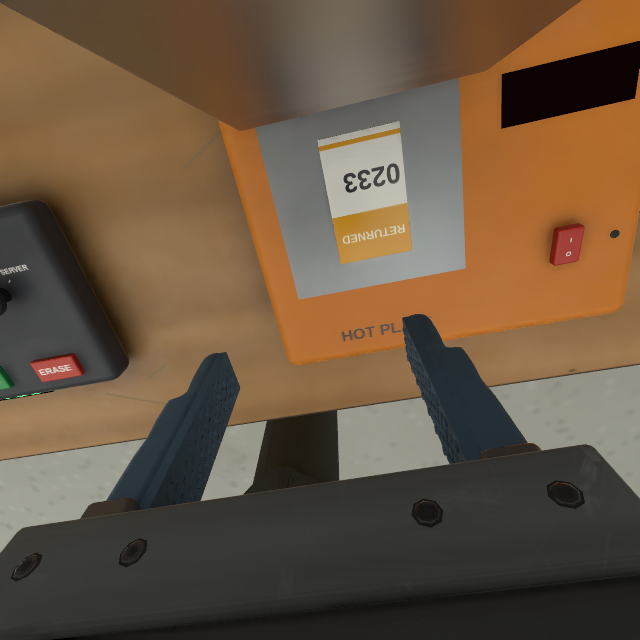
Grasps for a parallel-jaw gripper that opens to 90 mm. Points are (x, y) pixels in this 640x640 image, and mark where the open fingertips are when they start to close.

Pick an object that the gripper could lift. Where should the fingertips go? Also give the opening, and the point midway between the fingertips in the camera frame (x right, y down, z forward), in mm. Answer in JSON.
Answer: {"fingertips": [[534, 249], [593, 238]], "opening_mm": 41, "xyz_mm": [177, -55, 259]}

